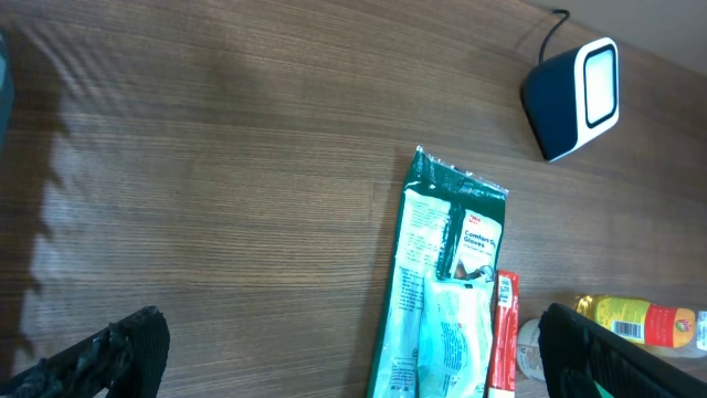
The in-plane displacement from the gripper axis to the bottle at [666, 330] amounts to 0.316 metres right and 0.204 metres down.
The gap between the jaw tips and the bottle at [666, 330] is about 0.424 metres.
